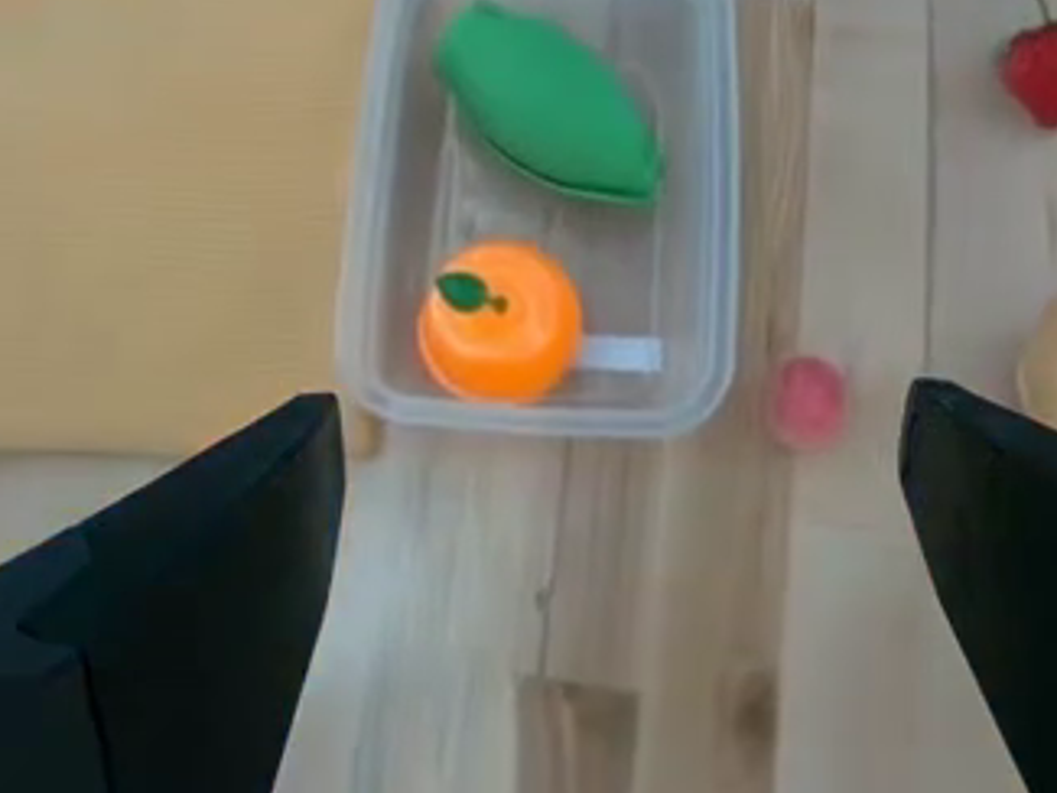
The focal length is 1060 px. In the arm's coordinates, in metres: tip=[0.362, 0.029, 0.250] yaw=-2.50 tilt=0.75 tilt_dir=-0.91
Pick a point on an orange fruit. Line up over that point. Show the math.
Orange fruit: pixel (502, 333)
Spot straight below the gripper: (568, 618)
Offset right in the image ≈ -0.021 m
Offset up in the image ≈ 0.081 m
Image right, in the arm's axes = (cos(yaw), sin(yaw)) = (cos(-2.50), sin(-2.50)) = (-0.801, -0.598)
Image up, in the arm's axes = (-sin(yaw), cos(yaw)) = (0.598, -0.801)
Move = offset right · image right + offset up · image up = -0.021 · (-0.801, -0.598) + 0.081 · (0.598, -0.801) = (0.065, -0.052) m
Target = tip + move = (0.362, 0.029) + (0.065, -0.052) = (0.427, -0.023) m
Length of the move = √(0.065² + (-0.052)²) = 0.083 m
Lined up before moving (within 0.02 m)? 0.083 ≥ 0.02, so no
